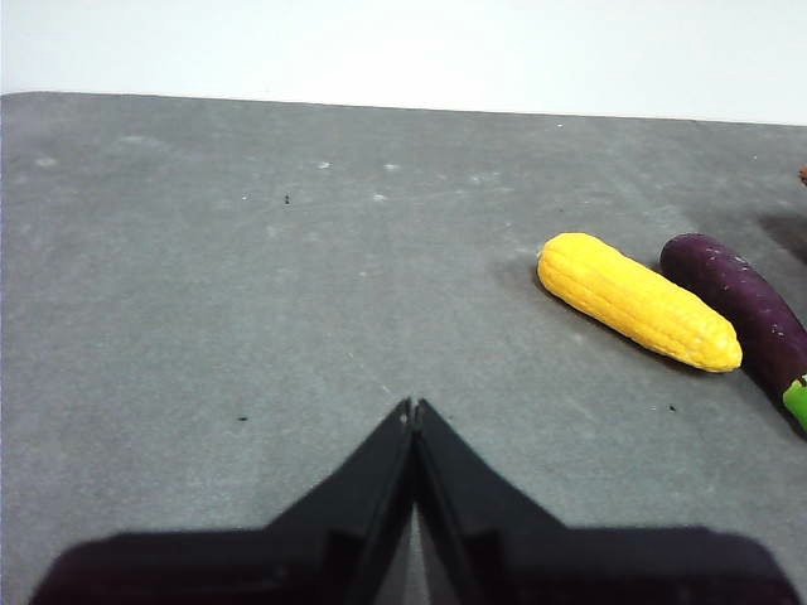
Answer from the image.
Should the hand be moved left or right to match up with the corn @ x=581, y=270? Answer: Right.
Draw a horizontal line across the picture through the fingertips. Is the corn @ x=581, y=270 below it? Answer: No.
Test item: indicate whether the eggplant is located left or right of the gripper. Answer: Right.
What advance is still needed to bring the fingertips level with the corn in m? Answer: It's 0.225 meters.
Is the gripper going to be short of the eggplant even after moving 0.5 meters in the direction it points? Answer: no
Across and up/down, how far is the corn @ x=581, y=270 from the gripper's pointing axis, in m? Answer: Move the gripper 0.105 meters right and 0.034 meters down.
